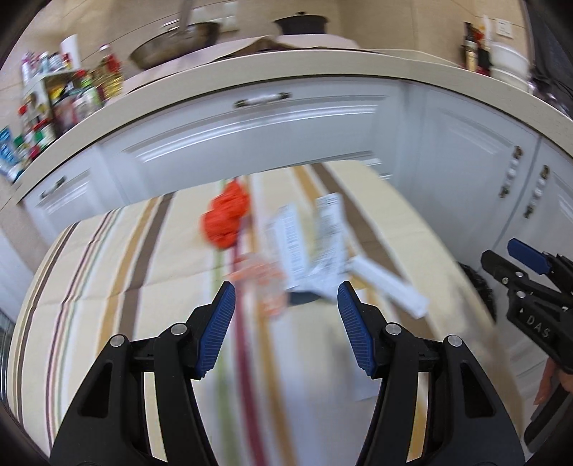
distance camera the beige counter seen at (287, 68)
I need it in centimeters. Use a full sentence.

The beige counter seen at (287, 68) sits 36.4 cm from the camera.

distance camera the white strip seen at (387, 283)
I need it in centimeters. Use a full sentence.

The white strip seen at (387, 283) sits 18.9 cm from the camera.

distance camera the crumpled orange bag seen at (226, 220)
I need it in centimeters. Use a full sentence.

The crumpled orange bag seen at (226, 220) sits 24.6 cm from the camera.

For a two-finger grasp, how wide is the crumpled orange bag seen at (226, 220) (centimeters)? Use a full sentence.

The estimated width of the crumpled orange bag seen at (226, 220) is 4.3 cm.

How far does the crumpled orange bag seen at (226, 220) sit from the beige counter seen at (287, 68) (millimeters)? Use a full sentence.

The actual distance between the beige counter seen at (287, 68) and the crumpled orange bag seen at (226, 220) is close to 349 mm.

